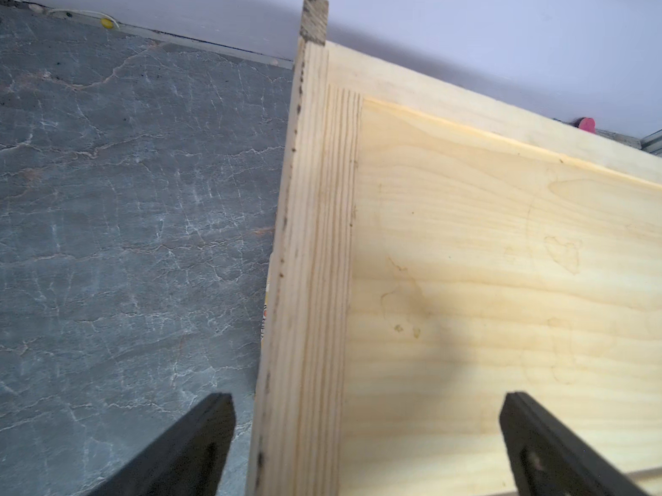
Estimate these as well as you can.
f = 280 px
<question>Of point [503, 254] and point [232, 269], is the latter farther from the camera? Answer yes or no.</question>
<answer>Yes</answer>
<question>Work out how far point [503, 31] is from the camera's viewpoint. Round it.</question>
<answer>13 inches</answer>
<question>Who's farther from the camera here, point [62, 245] or point [268, 72]?</question>
<answer>Point [268, 72]</answer>
<question>Of point [26, 274] and point [438, 191], which sits deeper in the scene?</question>
<answer>Point [26, 274]</answer>
